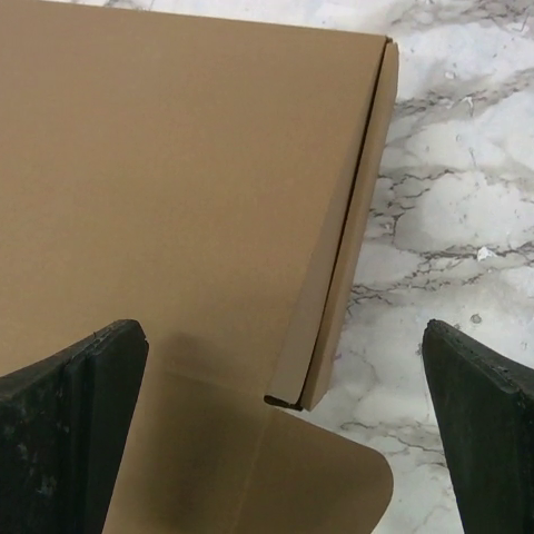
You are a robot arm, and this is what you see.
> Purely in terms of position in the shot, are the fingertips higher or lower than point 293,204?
lower
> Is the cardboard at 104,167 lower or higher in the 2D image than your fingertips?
higher
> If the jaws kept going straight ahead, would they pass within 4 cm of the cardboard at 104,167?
no
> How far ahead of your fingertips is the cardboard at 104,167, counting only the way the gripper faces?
88 mm
